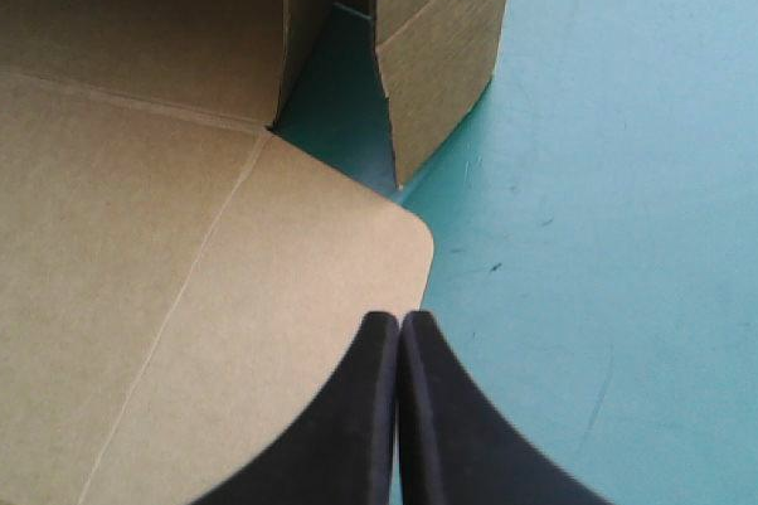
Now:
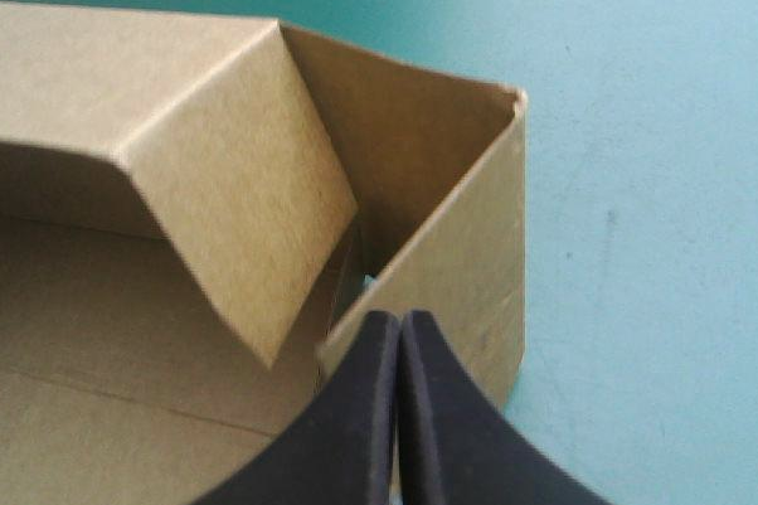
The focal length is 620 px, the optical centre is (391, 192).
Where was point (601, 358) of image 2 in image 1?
[567, 70]
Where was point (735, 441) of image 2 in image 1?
[695, 137]
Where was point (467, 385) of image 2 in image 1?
on the gripper
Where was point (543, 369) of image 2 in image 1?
[508, 76]
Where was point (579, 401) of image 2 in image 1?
[543, 101]
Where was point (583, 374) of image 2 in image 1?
[548, 81]
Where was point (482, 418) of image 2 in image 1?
on the gripper
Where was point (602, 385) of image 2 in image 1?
[566, 91]
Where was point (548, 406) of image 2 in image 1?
[511, 104]
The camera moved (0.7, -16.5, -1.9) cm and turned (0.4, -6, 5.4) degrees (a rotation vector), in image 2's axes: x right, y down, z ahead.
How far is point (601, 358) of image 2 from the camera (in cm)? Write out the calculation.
Same point in image 1: (567, 70)
Lens distortion: small
Without the rotation = (567, 70) rotated by (-0.4, 6, -5.4) degrees = (626, 51)
Parallax in y = 51 − 358 = -307 px
Pixels from centre = 51 − 192 = -141 px
Depth = (focal length × move down − pixels from centre × move ahead) ÷ parallax = (620 × (-16.5) − (-141) × (-1.9)) ÷ (-307) = (-10230 − 267.9) ÷ (-307) = -10497.9 ÷ (-307) = 34.2 cm
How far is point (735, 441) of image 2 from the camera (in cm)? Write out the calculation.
Same point in image 1: (695, 137)
Lens distortion: small
Without the rotation = (695, 137) rotated by (-0.4, 6, -5.4) degrees = (773, 105)
Parallax in y = 105 − 441 = -336 px
Pixels from centre = 105 − 192 = -87 px
Depth = (focal length × move down − pixels from centre × move ahead) ÷ parallax = (620 × (-16.5) − (-87) × (-1.9)) ÷ (-336) = (-10230 − 165.3) ÷ (-336) = -10395.3 ÷ (-336) = 30.9 cm
